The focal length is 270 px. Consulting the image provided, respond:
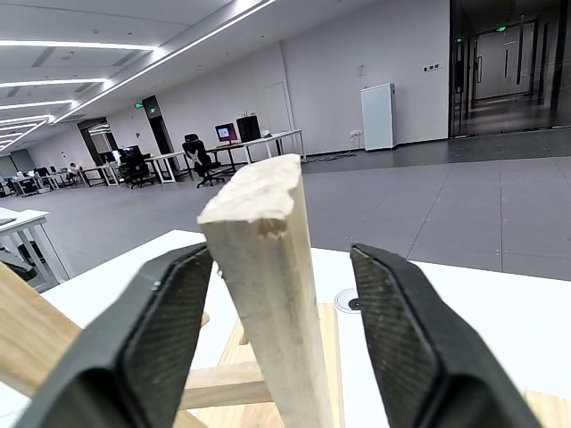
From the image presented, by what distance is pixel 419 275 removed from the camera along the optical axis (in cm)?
7.0

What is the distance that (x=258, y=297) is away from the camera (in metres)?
0.085

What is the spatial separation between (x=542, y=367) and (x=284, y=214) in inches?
13.21

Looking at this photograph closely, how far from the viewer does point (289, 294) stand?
0.275ft

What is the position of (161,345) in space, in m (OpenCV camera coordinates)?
(-0.029, 0.028, 0.066)

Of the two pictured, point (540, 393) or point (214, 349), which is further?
point (214, 349)

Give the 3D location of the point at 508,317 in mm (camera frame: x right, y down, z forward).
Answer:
(263, 103, 317)

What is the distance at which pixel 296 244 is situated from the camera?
8.0cm

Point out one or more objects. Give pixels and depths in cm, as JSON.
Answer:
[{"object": "tilted leg", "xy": [268, 267], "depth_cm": 7.8}]

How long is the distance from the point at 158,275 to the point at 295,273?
38 millimetres

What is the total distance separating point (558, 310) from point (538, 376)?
112mm

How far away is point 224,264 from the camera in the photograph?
0.259 feet

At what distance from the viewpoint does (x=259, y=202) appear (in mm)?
78

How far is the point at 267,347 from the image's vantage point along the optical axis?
98 mm

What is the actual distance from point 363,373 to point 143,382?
0.281 m

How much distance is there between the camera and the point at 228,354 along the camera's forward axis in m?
0.316

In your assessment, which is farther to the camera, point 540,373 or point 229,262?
point 540,373

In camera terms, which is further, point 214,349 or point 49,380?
point 214,349
